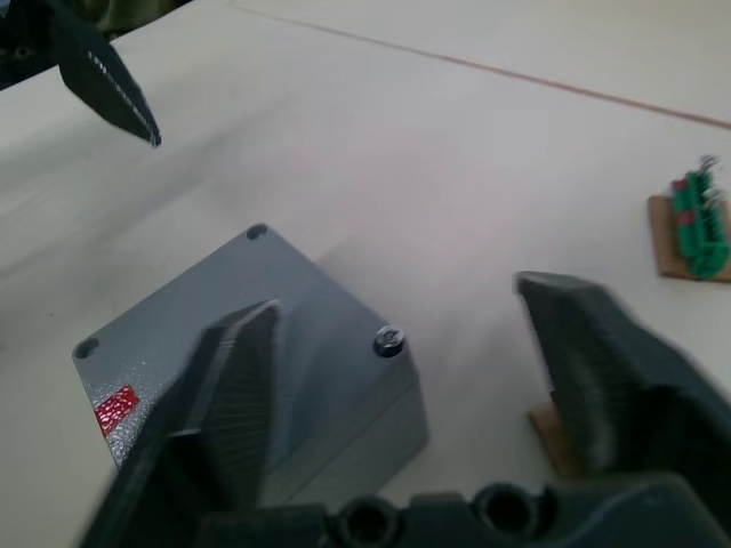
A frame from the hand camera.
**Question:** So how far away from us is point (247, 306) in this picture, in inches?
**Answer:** 5 inches.

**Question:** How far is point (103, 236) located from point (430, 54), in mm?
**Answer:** 253 millimeters or so.

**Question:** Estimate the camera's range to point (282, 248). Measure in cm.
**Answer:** Point (282, 248) sits about 14 centimeters away.

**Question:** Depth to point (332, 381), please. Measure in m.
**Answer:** That's 0.10 meters.

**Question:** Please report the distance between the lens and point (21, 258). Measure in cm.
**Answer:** That's 24 centimeters.

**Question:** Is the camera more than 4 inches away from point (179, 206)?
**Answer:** yes

